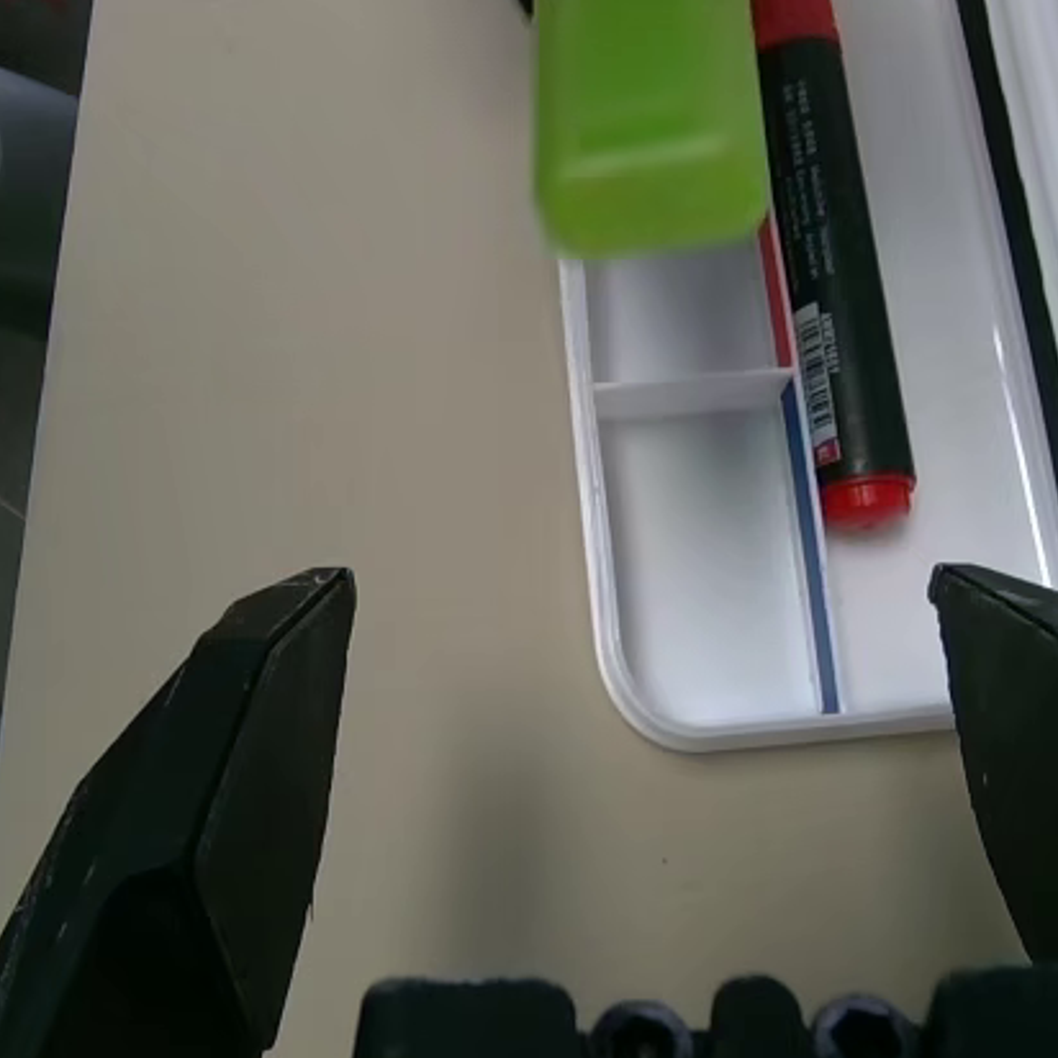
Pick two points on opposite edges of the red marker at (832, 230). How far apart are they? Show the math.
True size ~ 1.6 cm
Opposite edges: (781, 239), (870, 224)
Size in pixels = sqrt((870 - 781)**2 + (239 - 224)**2) = 90 px
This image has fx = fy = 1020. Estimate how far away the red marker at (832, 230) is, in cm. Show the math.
Distance = focal length * true size / size in pixels = 1020 * 1.6 / 90 = 18.1 cm
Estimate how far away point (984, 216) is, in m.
0.193
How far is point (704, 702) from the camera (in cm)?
17.2
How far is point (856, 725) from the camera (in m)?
0.165
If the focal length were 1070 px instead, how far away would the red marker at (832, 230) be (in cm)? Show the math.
Distance = focal length * true size / size in pixels = 1070 * 1.6 / 90 = 19.0 cm
